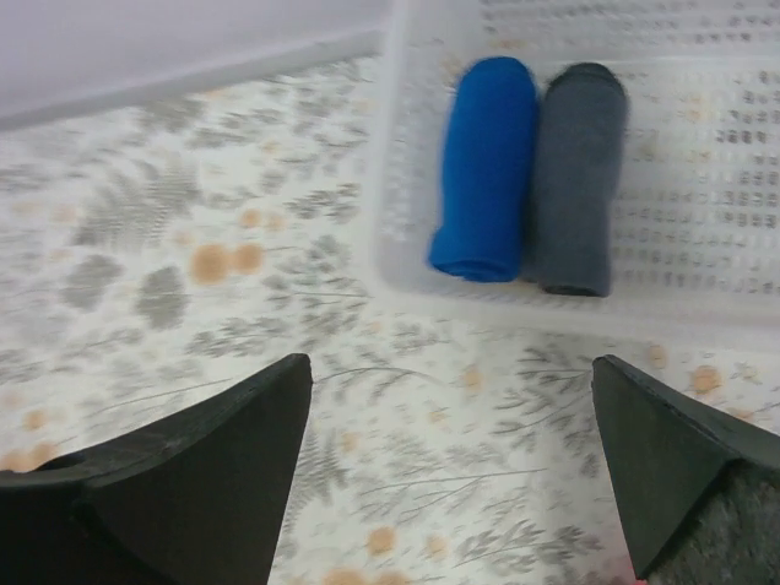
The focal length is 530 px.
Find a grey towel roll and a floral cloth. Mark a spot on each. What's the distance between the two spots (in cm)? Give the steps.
Grey towel roll: at (577, 171), depth ≈ 35.4 cm
Floral cloth: at (140, 227), depth ≈ 52.2 cm
Offset across the image ≈ 39.2 cm
Depth offset = 52.2 - 35.4 = 16.8 cm
Straight-line distance = sqrt(offset across the image^2 + depth offset^2) = sqrt(39.2^2 + 16.8^2) = 42.6 cm
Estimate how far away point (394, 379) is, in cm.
43.5
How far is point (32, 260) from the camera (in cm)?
55.0
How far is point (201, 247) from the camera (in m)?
0.500
